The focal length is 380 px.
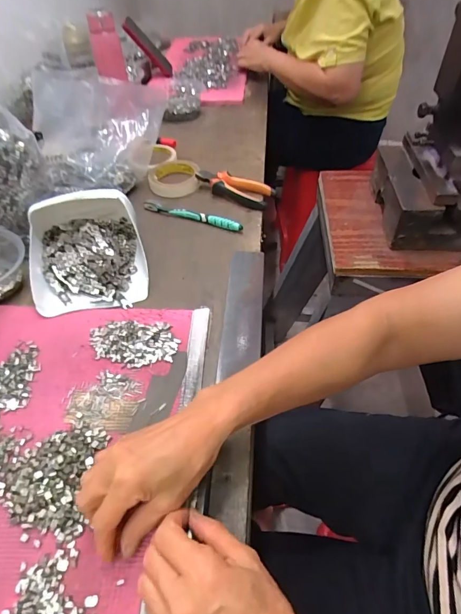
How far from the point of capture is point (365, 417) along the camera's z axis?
56.5 centimetres

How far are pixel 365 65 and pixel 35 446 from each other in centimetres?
109.3

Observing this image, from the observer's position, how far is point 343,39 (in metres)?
0.88

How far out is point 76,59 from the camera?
1.07m

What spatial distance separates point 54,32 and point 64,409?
0.81 meters

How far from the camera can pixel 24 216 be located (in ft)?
1.82

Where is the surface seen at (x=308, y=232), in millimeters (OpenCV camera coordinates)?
(182, -174, 888)

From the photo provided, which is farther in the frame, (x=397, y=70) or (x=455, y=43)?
(x=397, y=70)

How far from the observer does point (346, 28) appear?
2.822ft

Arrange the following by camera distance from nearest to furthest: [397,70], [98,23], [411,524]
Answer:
[411,524] < [98,23] < [397,70]

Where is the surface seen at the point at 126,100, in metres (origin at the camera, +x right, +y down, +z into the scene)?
(-0.183, -0.362, 0.660)

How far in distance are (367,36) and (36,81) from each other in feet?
2.49

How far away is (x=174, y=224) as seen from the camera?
0.64 metres

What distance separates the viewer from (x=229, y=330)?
0.48m

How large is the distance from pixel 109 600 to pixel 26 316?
1.115 feet

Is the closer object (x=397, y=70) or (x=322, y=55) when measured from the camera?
(x=322, y=55)

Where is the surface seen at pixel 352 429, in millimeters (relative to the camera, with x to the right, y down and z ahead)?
(174, 174, 552)

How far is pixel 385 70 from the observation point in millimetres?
1013

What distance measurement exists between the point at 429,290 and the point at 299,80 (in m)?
0.85

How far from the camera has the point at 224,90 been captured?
1.02 meters

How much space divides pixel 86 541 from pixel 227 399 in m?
0.17

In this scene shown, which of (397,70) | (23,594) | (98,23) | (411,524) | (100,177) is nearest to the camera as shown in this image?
(23,594)

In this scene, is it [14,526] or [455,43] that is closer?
[14,526]
